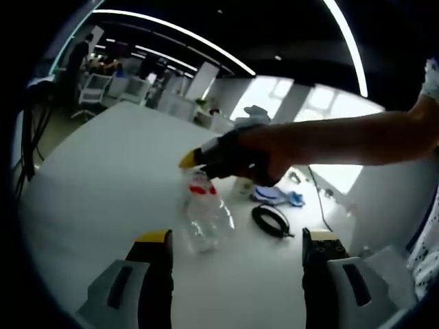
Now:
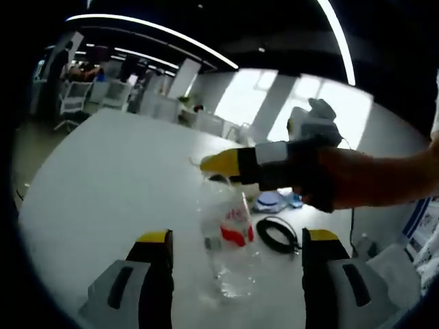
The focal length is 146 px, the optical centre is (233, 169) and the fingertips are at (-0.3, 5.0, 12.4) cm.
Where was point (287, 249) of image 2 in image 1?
[278, 233]
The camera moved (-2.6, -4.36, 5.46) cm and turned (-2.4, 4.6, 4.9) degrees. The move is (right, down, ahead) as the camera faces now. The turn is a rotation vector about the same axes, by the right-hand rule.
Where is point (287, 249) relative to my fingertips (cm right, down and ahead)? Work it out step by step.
Match in image 1: (278, 233)
Lens distortion: too large to triangulate
Depth: about 25.5 cm
Right of the camera: about 11.2 cm
Down from the camera: about 16.6 cm
From the fingertips = (right, down, depth) - fingertips = (11.2, 16.6, 25.5) - (-0.3, 5.0, 12.4) = (11.5, 11.6, 13.1) cm
Is that point where the fingertips would close? no
